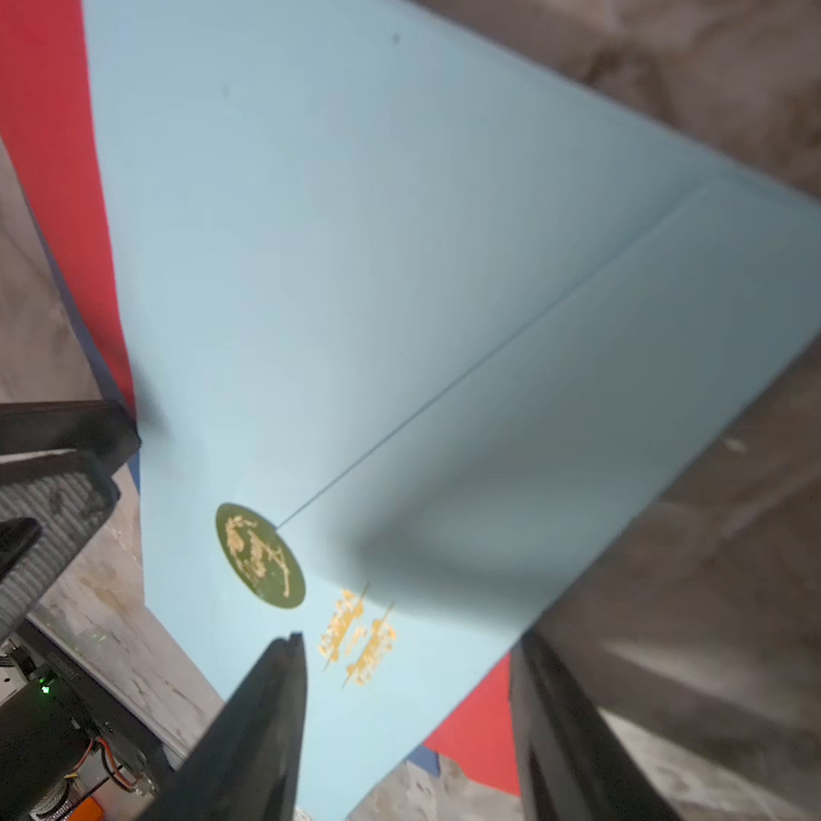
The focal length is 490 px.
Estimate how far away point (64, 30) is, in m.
0.086
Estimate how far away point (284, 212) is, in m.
0.077
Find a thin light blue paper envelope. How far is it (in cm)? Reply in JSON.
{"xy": [465, 297], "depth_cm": 6.9}
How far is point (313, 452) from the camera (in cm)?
10.1
